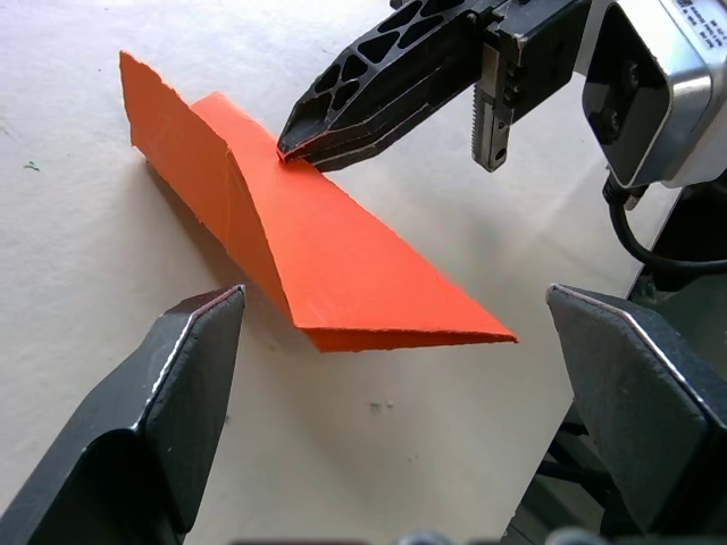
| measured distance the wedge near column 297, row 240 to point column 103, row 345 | 7 cm |
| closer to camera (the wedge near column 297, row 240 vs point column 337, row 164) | The wedge near column 297, row 240 |
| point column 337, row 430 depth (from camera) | 14 cm |
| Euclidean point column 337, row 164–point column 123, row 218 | 8 cm |
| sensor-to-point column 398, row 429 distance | 15 cm |
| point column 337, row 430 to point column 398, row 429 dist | 2 cm |
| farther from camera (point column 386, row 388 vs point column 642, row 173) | Point column 386, row 388 |
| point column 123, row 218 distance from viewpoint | 16 cm |
